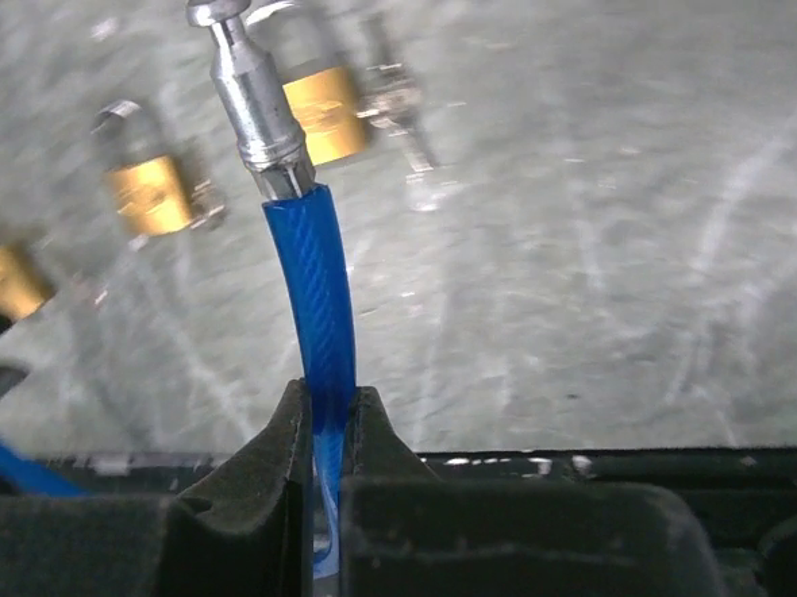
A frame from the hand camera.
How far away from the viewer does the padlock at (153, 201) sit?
It's 25.8cm away.
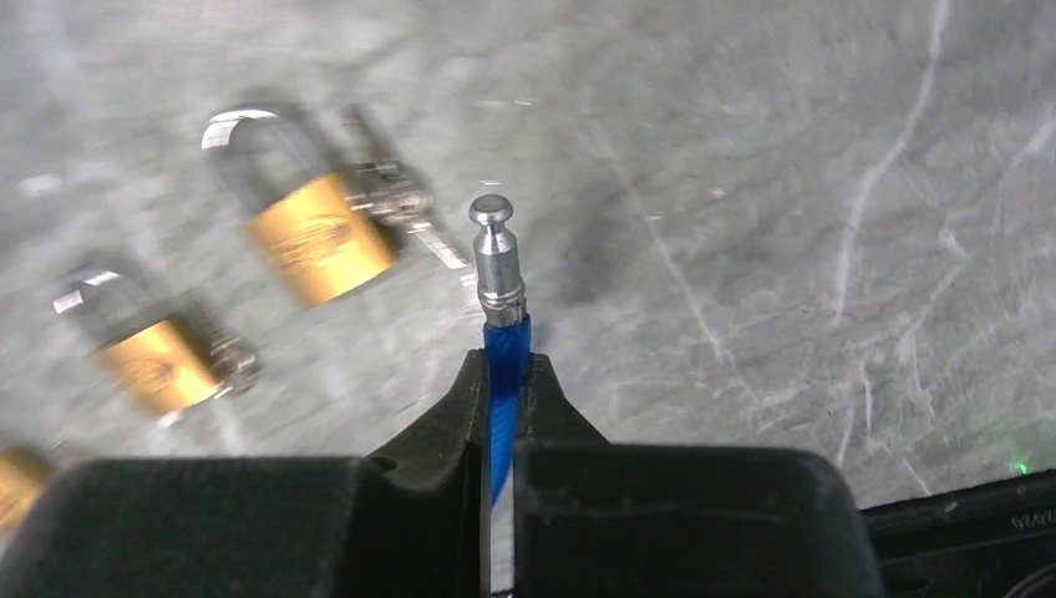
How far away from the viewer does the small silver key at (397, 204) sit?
It's 15.6cm away.
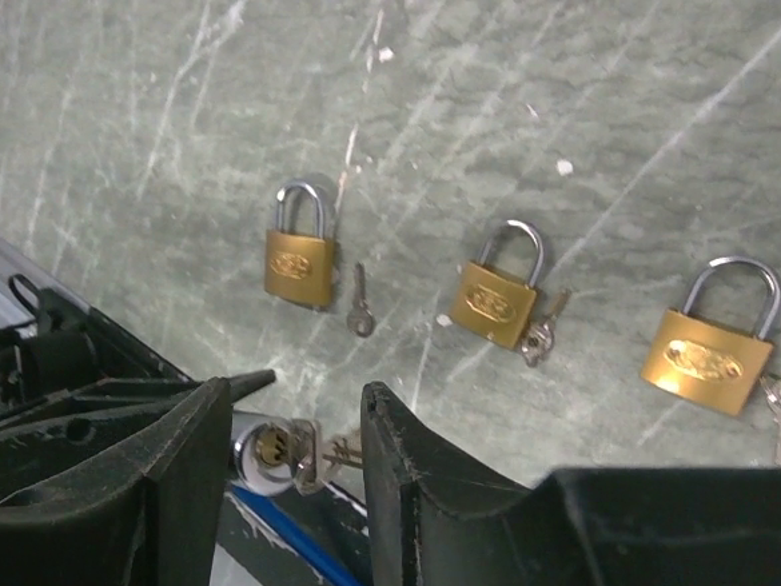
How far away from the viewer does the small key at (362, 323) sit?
It's 34.1cm away.
